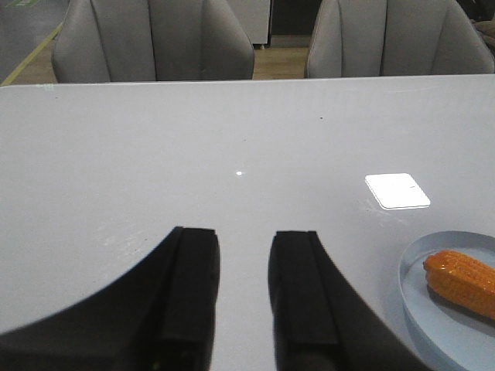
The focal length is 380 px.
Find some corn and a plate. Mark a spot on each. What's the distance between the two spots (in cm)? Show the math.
Corn: at (462, 280), depth ~ 35.8 cm
Plate: at (461, 335), depth ~ 35.1 cm
Offset in the image plane ~ 5.0 cm
Depth offset = 35.8 - 35.1 = 0.7 cm
Total distance = sqrt(offset in the image plane**2 + depth offset**2) = sqrt(5.0**2 + 0.7**2) = 5.0 cm
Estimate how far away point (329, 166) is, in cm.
57.4
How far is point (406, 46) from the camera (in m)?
1.017
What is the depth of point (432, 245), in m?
0.433
